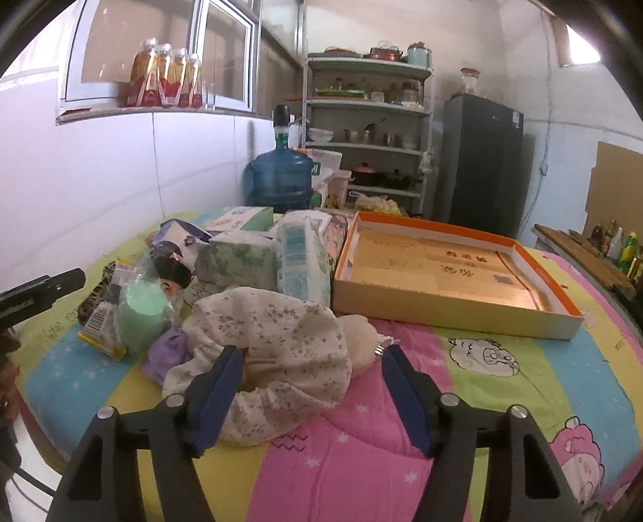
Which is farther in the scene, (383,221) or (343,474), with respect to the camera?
(383,221)

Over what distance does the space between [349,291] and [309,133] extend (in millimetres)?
1985

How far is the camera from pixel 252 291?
0.437 feet

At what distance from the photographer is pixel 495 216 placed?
68.79 inches

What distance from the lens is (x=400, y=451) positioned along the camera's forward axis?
11.7 cm

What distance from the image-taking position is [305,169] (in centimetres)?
103.2

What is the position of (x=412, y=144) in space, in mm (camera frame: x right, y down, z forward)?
(809, -1045, 2016)

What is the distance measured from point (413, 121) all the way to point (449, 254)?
2141 mm

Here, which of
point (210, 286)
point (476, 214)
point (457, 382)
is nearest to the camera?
point (457, 382)

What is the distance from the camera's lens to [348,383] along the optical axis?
0.133m

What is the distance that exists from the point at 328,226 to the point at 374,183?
1972mm

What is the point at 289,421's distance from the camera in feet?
0.423

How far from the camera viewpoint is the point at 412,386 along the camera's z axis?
76mm

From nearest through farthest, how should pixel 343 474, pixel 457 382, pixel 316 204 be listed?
pixel 343 474 → pixel 457 382 → pixel 316 204

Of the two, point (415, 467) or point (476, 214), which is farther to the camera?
point (476, 214)

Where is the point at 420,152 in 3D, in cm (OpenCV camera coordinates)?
(78.2, -86.9, 180.8)

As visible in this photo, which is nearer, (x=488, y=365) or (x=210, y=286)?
(x=488, y=365)

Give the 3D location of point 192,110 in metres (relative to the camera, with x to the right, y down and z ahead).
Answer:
(-0.358, -0.437, 0.572)

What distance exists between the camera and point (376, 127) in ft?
6.720

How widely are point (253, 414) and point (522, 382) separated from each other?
215mm

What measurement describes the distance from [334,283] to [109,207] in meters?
0.462

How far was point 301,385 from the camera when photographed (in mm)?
127

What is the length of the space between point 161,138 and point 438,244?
640mm
